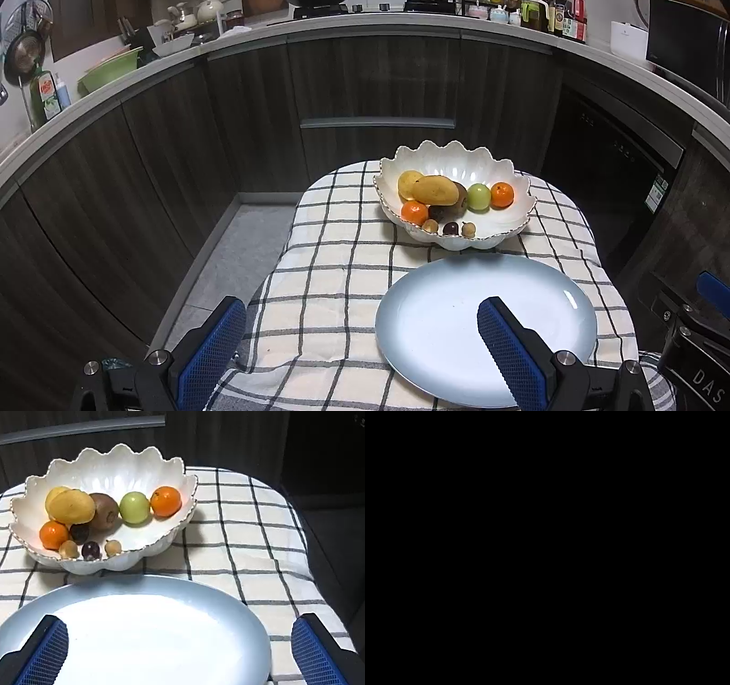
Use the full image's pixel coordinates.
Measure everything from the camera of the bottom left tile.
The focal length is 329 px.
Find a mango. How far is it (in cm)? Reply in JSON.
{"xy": [70, 504], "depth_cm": 44.4}
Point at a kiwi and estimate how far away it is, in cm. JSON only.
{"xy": [104, 510], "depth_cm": 47.4}
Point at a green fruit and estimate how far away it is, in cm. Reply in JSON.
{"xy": [133, 507], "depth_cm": 49.0}
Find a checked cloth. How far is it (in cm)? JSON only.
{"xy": [227, 544], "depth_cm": 48.2}
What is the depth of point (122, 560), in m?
0.39
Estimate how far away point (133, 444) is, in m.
1.06
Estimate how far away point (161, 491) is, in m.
0.50
